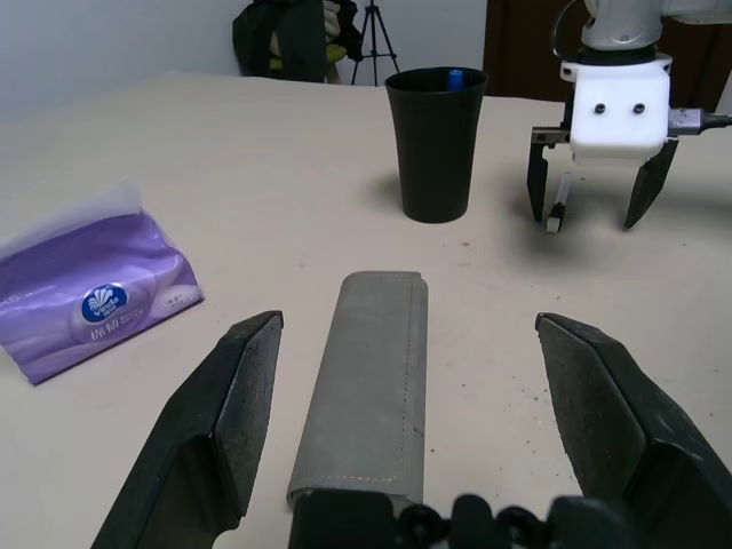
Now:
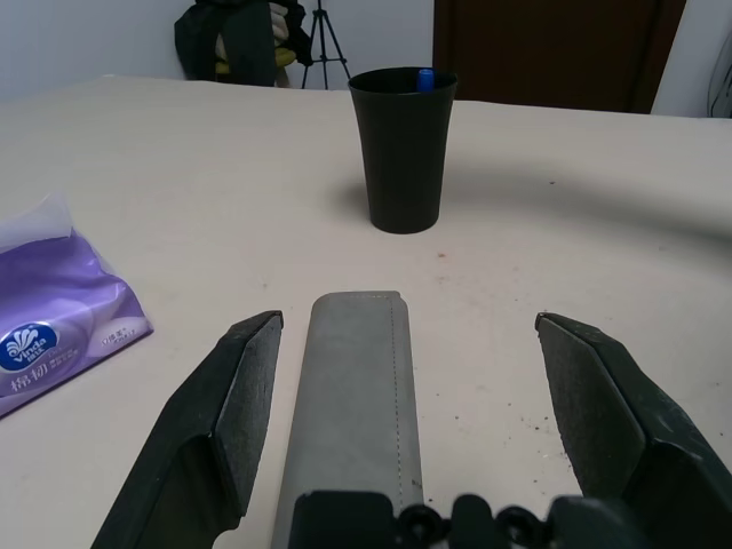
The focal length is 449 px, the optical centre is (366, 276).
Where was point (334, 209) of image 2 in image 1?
[370, 199]
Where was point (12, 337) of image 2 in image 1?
[92, 295]
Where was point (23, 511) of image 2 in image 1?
[99, 433]
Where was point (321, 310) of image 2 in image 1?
[349, 286]
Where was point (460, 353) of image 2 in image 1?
[473, 331]
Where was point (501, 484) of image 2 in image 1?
[497, 442]
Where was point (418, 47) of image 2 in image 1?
[469, 44]
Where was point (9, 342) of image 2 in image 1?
[91, 298]
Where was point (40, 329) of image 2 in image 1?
[114, 290]
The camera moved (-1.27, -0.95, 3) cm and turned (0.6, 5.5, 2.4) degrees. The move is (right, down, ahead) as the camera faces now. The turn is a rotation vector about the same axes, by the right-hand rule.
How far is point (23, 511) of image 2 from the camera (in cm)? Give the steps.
In image 1: (99, 433)
Lens distortion: small
Without the rotation = (99, 433) rotated by (-0.6, -5.5, -2.4) degrees = (43, 461)
Shift in y = 461 − 511 = -50 px
Pixels from centre = 461 − 276 = 185 px
Depth = (focal length × move down − pixels from centre × move ahead) / shift = (449 × (-0.95) − 185 × 3) / (-50) = (-426.55 − 555) / (-50) = -981.55 / (-50) = 19.6 cm
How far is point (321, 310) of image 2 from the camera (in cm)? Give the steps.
In image 1: (349, 286)
Lens distortion: small
Without the rotation = (349, 286) rotated by (-0.6, -5.5, -2.4) degrees = (306, 292)
Shift in y = 292 − 310 = -18 px
Pixels from centre = 292 − 276 = 16 px
Depth = (focal length × move down − pixels from centre × move ahead) / shift = (449 × (-0.95) − 16 × 3) / (-18) = (-426.55 − 48) / (-18) = -474.55 / (-18) = 26.4 cm
